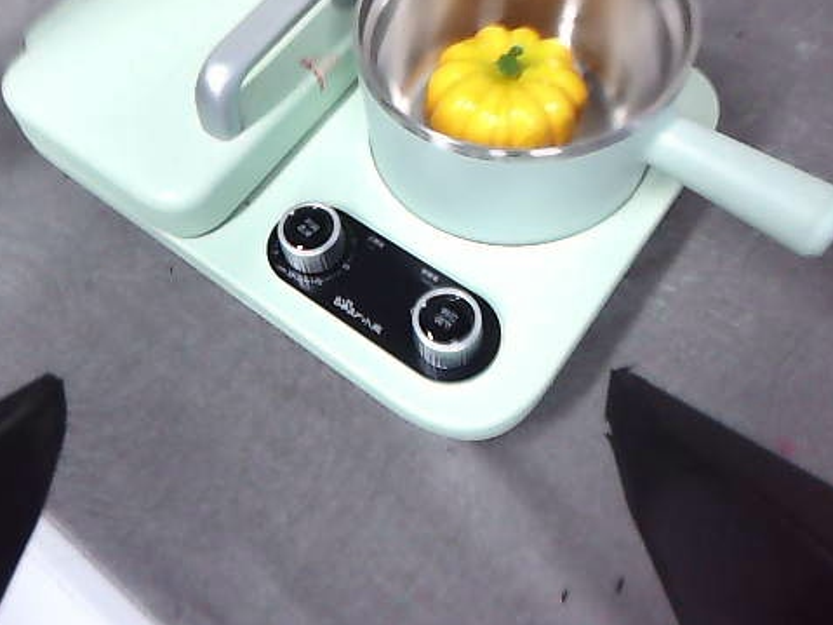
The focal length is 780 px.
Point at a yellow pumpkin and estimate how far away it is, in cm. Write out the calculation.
Location: (506, 86)
Edge pixels: (429, 82), (587, 92)
Apparent size = sqrt((587 - 429)^2 + (92 - 82)^2) = 158 px
Physical size: about 7.8 cm
Depth = focal length * physical size / apparent size = 780 * 7.8 / 158 = 38.5 cm
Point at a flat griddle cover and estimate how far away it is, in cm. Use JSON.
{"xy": [148, 75], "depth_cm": 44.8}
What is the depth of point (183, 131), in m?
0.424
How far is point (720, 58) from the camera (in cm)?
51.2
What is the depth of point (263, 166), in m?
0.432
